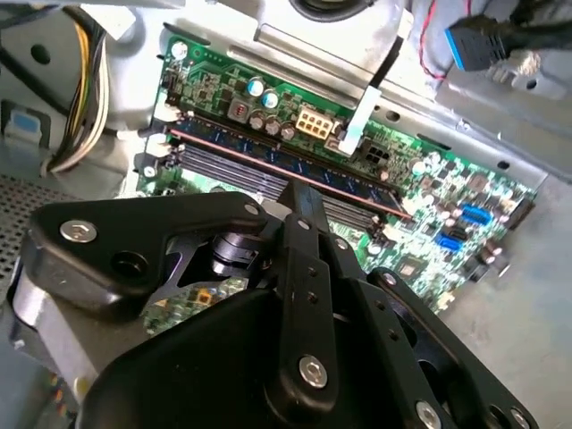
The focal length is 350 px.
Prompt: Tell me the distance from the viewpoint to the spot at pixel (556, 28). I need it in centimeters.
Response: 12.1cm

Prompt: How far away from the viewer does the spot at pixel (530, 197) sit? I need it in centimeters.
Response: 23.1cm

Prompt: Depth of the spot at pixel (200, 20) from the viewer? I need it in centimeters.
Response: 18.1cm

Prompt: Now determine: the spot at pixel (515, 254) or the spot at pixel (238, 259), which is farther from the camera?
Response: The spot at pixel (515, 254)

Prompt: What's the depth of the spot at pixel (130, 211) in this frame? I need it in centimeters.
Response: 8.3cm

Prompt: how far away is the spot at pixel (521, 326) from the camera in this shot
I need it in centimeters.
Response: 21.8cm

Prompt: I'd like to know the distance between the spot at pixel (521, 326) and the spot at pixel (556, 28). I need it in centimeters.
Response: 17.4cm

